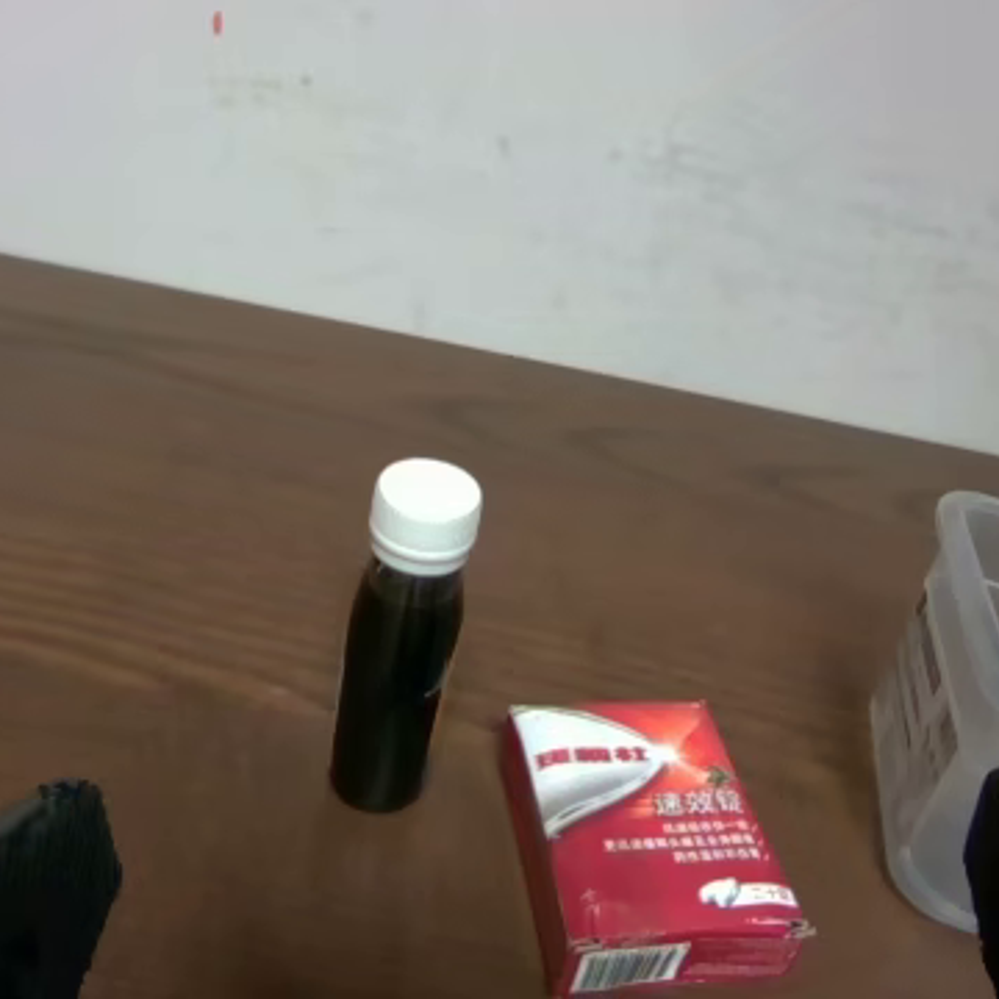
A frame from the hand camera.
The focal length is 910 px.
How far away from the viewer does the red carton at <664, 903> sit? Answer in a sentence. In camera coordinates, the red carton at <664, 903> has a depth of 24.0 cm.
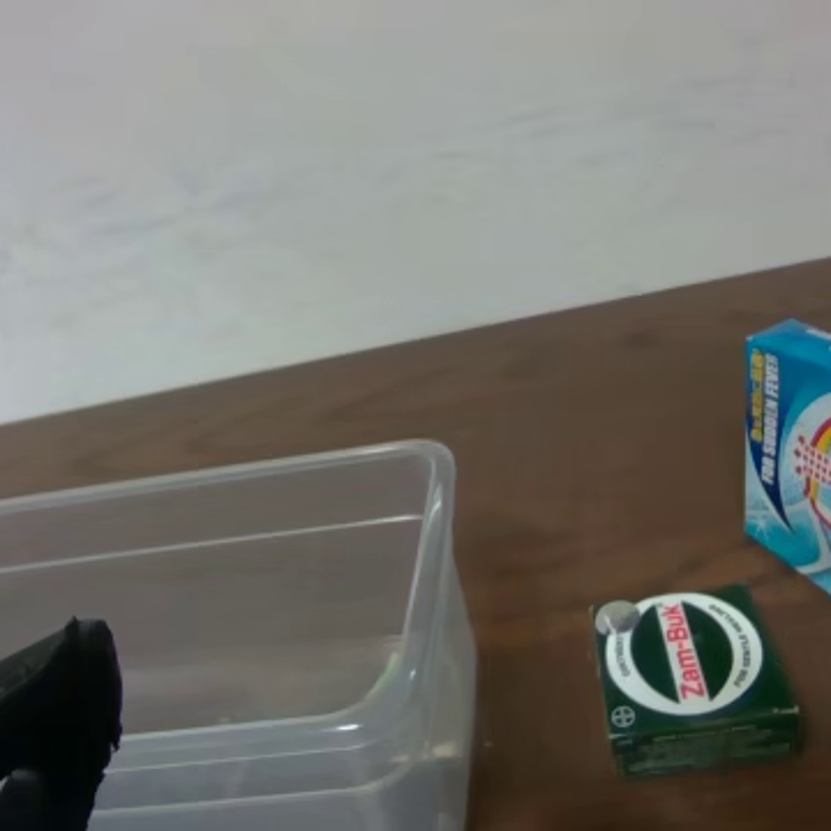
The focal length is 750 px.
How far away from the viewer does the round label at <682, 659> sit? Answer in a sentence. In camera coordinates, the round label at <682, 659> has a depth of 26.9 cm.
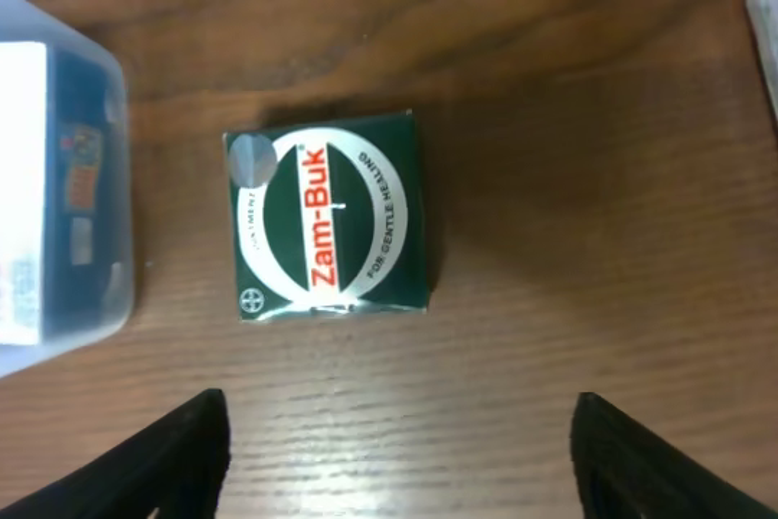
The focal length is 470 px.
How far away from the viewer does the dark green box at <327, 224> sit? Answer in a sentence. In camera coordinates, the dark green box at <327, 224> has a depth of 14.6 cm.
